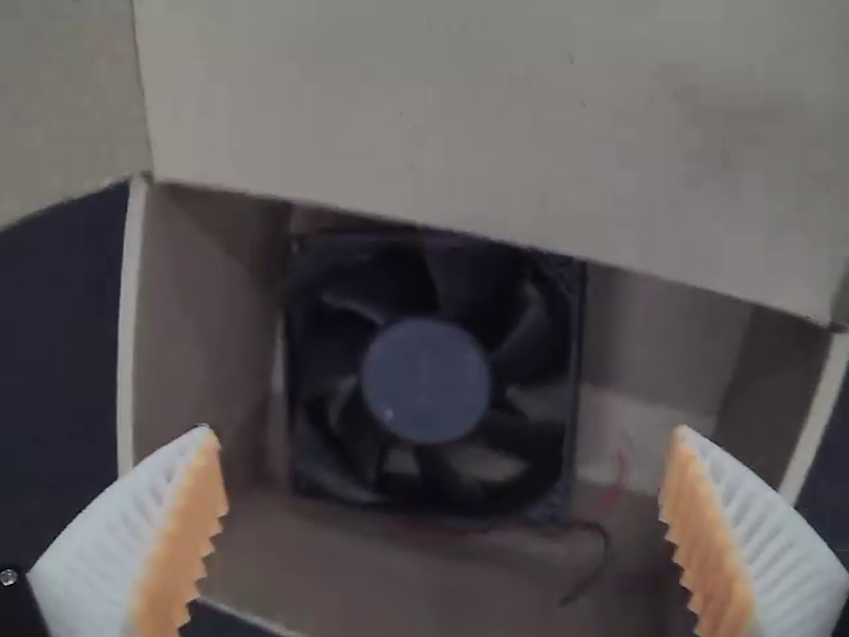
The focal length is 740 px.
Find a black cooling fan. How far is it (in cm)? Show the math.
Location: (427, 378)
Opposite edges: (290, 366), (577, 381)
Size in the image = √((577 - 290)² + (381 - 366)²) = 287 px
Real size ≈ 9.7 cm
Distance from the camera = focal length · real size / size in the image = 740 · 9.7 / 287 = 25.0 cm
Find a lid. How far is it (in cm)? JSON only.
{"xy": [504, 120], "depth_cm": 13.6}
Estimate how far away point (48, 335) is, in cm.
31.2
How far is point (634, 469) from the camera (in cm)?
24.6
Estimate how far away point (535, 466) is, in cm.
23.4
